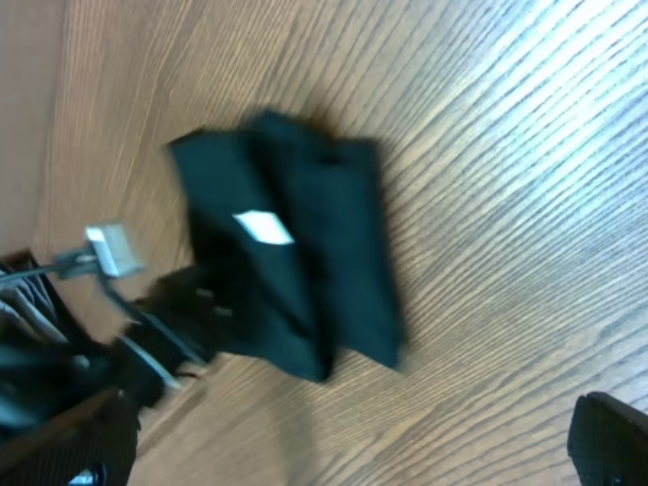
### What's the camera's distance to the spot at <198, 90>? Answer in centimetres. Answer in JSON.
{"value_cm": 42.0}

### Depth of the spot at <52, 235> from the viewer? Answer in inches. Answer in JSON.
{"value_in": 29.5}

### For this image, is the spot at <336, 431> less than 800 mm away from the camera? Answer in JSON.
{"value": true}

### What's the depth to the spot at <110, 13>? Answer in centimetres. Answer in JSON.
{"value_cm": 46.4}

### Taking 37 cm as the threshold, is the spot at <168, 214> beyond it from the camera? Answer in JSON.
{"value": true}

